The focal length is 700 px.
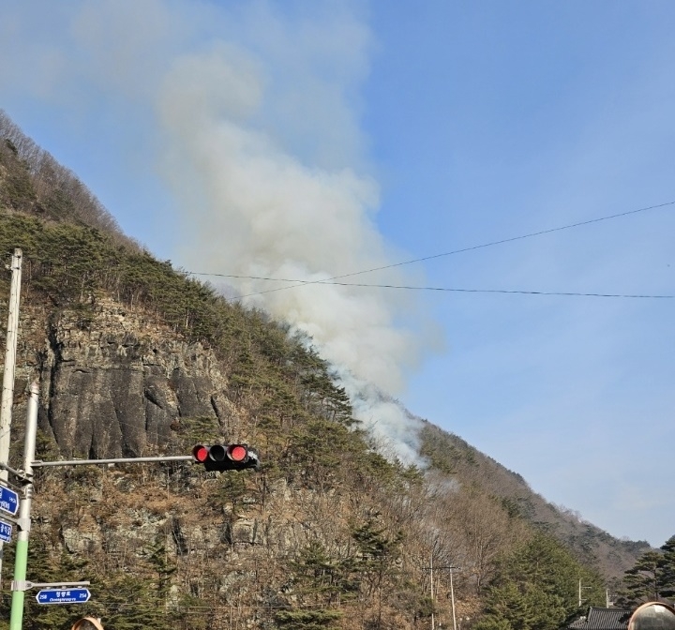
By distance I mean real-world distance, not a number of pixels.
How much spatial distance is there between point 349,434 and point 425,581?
41.5 ft

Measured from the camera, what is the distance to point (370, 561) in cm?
4388

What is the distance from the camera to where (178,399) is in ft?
183

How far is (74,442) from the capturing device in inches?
2071

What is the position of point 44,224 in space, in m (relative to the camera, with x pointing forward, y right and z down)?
(66.50, -27.99, -8.64)

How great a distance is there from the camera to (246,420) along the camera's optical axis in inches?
2287

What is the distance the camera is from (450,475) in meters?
72.4

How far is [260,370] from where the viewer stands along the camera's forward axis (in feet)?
217

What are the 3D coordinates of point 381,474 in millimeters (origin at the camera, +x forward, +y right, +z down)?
(53906, 3376, 12377)

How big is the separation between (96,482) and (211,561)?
10.4 meters

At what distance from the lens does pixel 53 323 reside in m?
57.8

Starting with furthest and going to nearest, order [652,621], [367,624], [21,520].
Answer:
1. [367,624]
2. [21,520]
3. [652,621]

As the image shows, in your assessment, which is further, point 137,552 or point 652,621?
point 137,552

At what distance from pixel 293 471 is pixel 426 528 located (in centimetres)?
1275

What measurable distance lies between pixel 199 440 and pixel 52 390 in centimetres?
1669

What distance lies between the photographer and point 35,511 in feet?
152

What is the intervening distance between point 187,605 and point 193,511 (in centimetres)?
1280

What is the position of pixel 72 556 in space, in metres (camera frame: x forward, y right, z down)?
(43.31, -16.48, 15.02)

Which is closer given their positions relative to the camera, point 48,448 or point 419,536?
point 48,448

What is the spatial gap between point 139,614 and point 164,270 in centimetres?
3977

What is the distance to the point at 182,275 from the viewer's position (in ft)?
219

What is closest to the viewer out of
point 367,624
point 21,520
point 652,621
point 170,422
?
point 652,621

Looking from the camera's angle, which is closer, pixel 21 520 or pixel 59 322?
pixel 21 520
